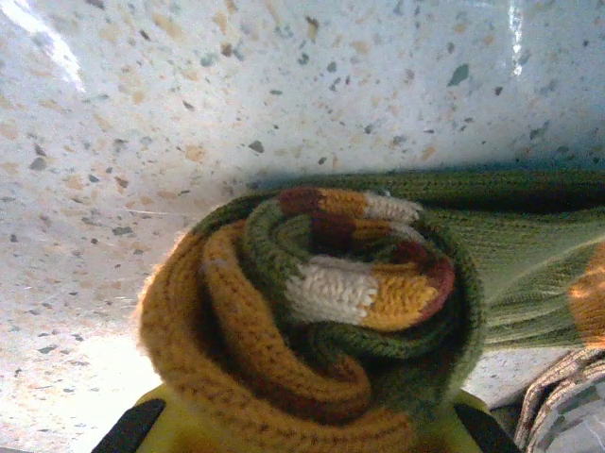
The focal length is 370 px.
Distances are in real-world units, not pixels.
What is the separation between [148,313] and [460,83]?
0.069 meters

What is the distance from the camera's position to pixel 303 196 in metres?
0.071

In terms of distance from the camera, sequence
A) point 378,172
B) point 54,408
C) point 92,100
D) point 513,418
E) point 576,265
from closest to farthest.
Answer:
1. point 92,100
2. point 378,172
3. point 576,265
4. point 54,408
5. point 513,418

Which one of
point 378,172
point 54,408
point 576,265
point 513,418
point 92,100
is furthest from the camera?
point 513,418

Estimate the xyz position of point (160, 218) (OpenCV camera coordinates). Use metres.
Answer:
(-0.030, -0.002, 0.078)

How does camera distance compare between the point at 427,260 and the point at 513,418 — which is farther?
the point at 513,418

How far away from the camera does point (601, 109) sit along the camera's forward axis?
7.9 cm

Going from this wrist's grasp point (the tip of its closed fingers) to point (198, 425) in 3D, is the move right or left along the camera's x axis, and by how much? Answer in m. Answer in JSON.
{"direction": "left", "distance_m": 0.018}

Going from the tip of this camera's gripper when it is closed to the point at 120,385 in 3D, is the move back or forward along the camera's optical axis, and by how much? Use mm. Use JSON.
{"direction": "forward", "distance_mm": 32}

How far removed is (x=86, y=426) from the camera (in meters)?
0.143

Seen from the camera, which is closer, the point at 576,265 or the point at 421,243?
the point at 421,243

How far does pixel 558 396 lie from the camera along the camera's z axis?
0.196 meters

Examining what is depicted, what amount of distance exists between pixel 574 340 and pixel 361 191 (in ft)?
0.347

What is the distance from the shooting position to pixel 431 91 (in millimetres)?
69

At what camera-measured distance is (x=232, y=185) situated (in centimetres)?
7.6

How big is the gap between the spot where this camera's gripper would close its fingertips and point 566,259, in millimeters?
77

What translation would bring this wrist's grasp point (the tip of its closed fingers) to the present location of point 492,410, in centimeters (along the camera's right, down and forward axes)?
(12.0, 8.4, 14.0)

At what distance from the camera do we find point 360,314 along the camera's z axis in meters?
0.062

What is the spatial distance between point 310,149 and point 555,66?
0.163ft

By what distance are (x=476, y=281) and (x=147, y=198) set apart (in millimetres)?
66

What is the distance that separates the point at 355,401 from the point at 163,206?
0.053 m

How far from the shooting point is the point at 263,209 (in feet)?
0.225

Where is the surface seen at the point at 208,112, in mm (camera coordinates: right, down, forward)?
(-16, -20, 64)

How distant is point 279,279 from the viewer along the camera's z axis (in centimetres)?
6.2

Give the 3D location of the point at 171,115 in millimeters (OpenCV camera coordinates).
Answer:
(-23, -19, 63)
